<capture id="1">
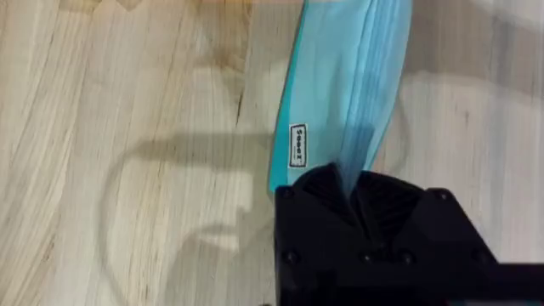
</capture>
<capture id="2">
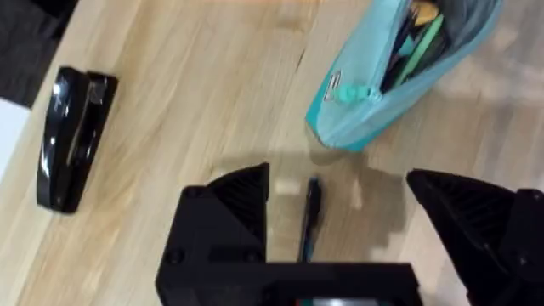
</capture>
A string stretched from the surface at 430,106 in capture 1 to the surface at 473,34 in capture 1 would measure 8.5 centimetres.
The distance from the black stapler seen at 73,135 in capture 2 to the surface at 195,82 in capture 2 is 15.5 centimetres.
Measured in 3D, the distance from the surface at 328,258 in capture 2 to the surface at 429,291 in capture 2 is 11.4 centimetres.
